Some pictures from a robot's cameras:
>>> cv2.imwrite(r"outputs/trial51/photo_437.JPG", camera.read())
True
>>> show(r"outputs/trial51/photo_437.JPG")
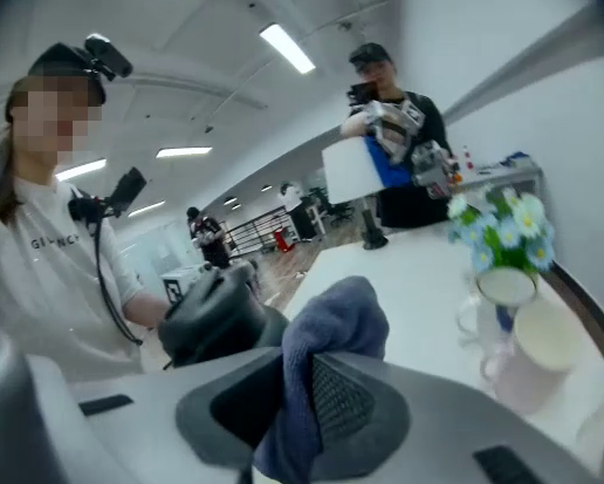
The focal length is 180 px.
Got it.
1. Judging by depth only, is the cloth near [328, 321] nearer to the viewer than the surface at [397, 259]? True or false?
True
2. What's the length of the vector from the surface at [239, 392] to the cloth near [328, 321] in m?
0.06 m
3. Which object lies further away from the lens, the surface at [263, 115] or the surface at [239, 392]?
The surface at [263, 115]
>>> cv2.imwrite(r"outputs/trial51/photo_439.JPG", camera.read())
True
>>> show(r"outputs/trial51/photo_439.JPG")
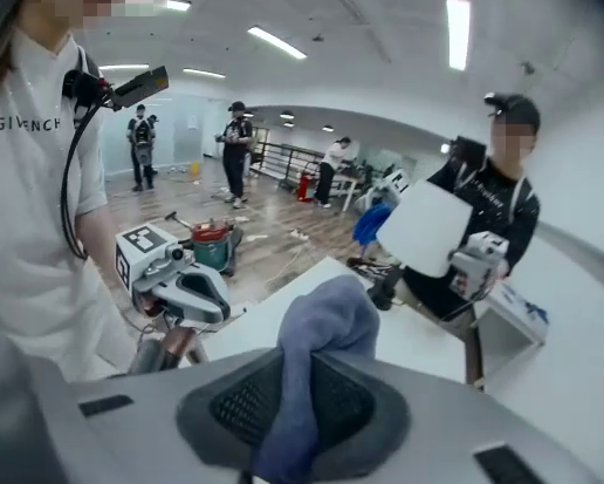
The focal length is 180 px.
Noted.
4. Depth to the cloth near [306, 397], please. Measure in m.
0.08 m
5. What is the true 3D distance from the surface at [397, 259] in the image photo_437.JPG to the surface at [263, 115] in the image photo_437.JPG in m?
4.72 m
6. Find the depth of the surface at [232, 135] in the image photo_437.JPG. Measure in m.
4.17 m
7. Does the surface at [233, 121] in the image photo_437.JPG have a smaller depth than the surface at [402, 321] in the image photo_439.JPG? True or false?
False
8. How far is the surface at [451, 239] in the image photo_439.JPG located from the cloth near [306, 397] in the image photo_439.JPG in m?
0.41 m
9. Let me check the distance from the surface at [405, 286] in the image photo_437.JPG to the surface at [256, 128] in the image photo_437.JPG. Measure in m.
4.85 m
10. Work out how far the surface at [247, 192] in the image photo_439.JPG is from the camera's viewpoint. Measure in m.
3.61 m
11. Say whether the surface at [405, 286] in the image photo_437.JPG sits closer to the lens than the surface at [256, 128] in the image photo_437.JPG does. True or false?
True
